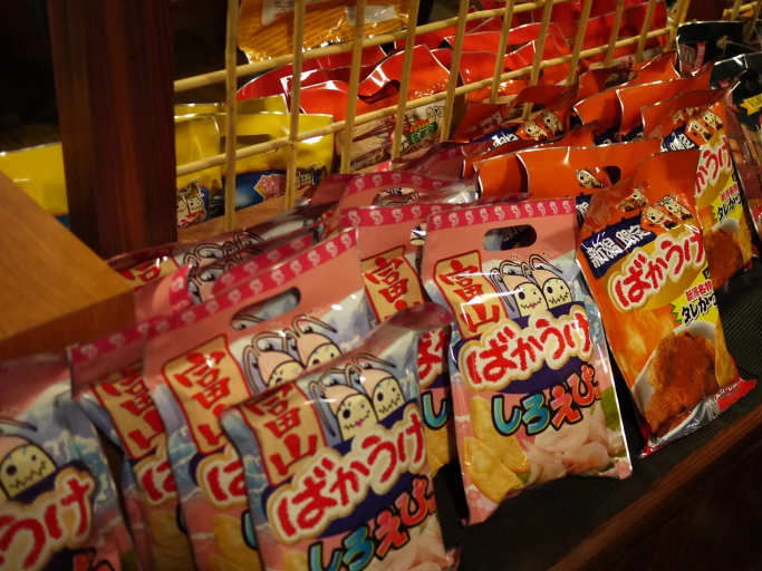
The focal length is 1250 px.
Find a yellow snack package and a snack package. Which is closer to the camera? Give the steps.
Yellow snack package: pixel (276, 161), depth ≈ 137.4 cm
Snack package: pixel (522, 351), depth ≈ 120.5 cm
Depths: 120.5 < 137.4
Answer: snack package
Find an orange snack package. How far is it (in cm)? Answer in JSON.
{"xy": [658, 297], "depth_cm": 132.7}
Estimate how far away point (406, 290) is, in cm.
119.8
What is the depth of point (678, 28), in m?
1.663
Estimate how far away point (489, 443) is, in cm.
119.6
